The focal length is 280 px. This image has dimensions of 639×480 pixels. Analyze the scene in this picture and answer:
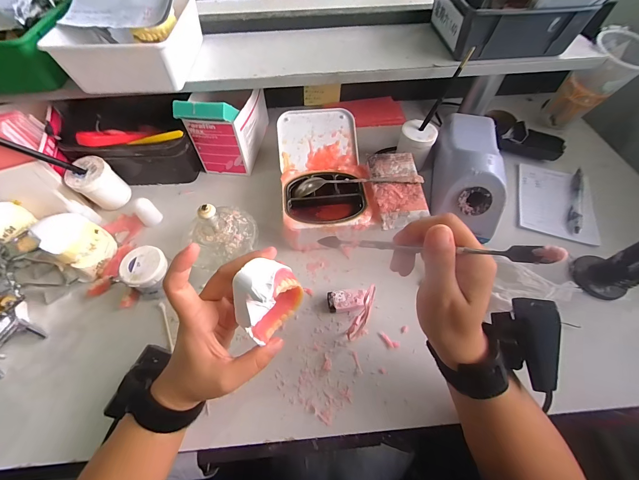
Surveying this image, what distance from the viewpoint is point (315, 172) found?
0.42 metres

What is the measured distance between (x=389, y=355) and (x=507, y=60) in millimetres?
433

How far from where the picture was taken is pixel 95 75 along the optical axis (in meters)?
0.37

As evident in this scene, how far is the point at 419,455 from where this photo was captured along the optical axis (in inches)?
18.99

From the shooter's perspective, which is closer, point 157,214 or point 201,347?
point 201,347

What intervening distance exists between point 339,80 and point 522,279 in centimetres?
35.5

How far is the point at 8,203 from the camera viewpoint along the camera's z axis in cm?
37.7

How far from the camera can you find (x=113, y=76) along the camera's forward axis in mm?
381

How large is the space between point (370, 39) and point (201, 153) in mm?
322

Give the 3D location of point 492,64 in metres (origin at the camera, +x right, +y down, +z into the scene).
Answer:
(0.247, -0.249, 0.403)

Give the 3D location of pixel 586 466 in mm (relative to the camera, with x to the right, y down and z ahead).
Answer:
(600, 508, 634)

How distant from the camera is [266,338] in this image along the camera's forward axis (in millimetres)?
238

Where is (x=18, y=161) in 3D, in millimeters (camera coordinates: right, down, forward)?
(-384, -100, 360)

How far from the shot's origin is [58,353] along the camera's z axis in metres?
0.33

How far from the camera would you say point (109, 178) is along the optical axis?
41.7cm

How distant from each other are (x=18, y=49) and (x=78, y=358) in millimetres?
373

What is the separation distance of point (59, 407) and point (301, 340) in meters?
0.26

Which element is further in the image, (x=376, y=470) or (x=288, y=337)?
(x=376, y=470)

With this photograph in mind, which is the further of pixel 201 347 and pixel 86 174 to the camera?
pixel 86 174

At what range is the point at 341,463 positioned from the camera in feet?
1.59

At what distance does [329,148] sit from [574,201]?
378 millimetres

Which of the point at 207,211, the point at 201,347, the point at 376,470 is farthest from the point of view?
the point at 376,470

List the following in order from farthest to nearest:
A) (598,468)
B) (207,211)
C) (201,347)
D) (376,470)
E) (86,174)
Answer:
(598,468), (376,470), (86,174), (207,211), (201,347)
